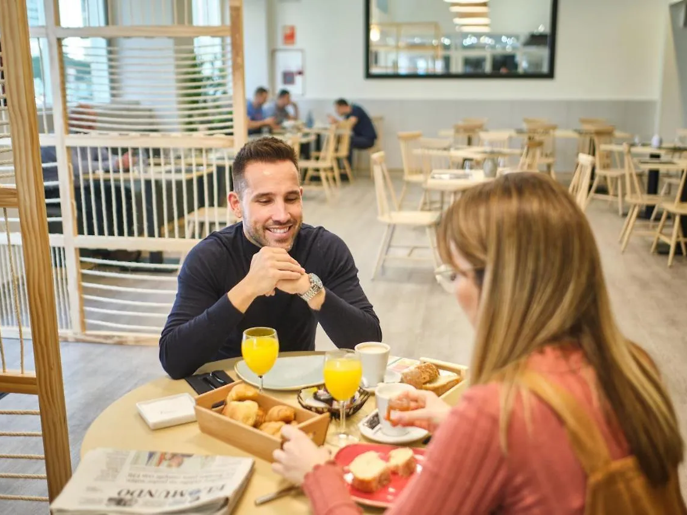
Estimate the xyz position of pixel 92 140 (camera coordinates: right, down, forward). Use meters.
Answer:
(-1.33, -0.62, 3.78)

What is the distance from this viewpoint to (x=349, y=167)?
1135cm

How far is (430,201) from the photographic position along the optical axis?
28.8 feet

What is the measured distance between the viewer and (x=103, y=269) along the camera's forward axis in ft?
19.2

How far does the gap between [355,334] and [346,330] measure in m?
0.04

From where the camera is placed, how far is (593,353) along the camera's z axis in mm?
1002

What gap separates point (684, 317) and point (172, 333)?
12.8 feet

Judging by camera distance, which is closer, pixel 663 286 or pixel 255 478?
pixel 255 478

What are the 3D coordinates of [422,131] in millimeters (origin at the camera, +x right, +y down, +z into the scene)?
(1303, -2084, 11768)

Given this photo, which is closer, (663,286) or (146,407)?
(146,407)

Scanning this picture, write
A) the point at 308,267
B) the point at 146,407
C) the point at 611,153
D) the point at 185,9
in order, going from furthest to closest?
the point at 611,153 > the point at 185,9 > the point at 308,267 > the point at 146,407

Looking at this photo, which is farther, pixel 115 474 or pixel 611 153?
pixel 611 153

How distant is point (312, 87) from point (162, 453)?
36.4 feet

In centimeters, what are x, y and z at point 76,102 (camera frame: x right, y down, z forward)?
(-145, -84, 389)

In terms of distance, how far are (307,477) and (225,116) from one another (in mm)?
2766

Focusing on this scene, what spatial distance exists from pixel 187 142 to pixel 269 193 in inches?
71.3

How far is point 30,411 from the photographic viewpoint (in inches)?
76.1

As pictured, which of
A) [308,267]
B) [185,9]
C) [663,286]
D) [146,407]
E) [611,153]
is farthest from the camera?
[611,153]

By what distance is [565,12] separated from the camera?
10.9 metres

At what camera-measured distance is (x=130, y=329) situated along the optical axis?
4379 mm

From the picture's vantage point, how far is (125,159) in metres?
4.45

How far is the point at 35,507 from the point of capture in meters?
2.50

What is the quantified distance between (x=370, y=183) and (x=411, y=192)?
987 mm
